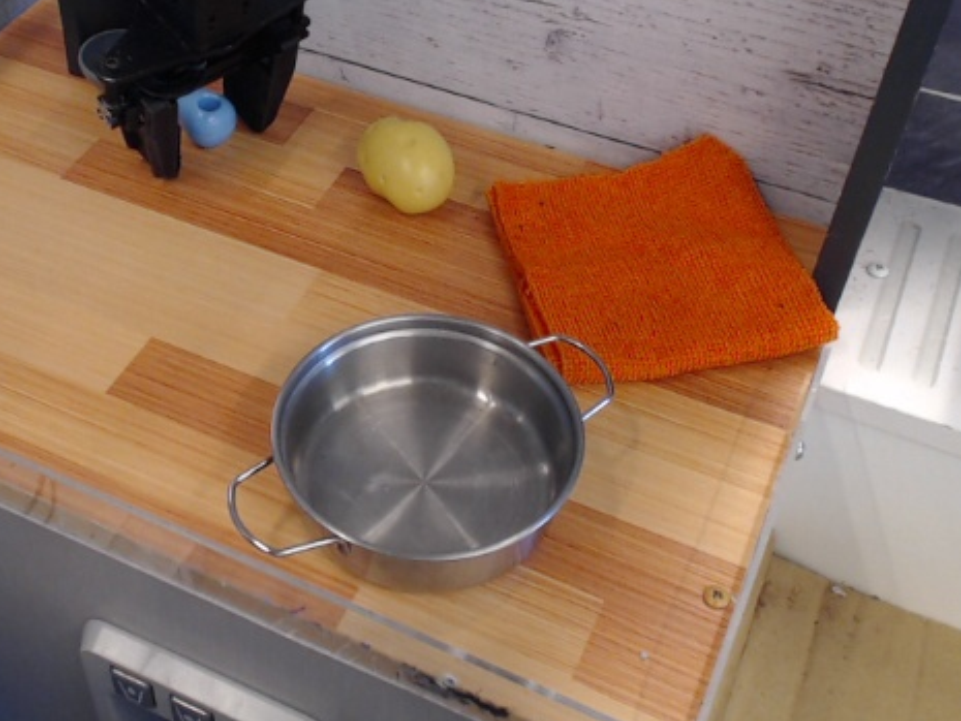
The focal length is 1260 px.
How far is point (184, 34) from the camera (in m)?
0.483
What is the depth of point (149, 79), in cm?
48.7
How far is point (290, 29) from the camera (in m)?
0.519
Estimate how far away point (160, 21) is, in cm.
49.1
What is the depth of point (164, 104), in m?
0.487
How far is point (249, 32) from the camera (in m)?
0.495
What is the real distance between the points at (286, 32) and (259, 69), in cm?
2.2
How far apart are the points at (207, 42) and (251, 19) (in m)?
0.021
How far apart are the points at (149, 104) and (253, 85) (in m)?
0.069
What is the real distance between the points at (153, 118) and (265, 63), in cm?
5.9
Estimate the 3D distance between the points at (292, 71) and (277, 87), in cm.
0.9
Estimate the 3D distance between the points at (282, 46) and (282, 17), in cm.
1.3
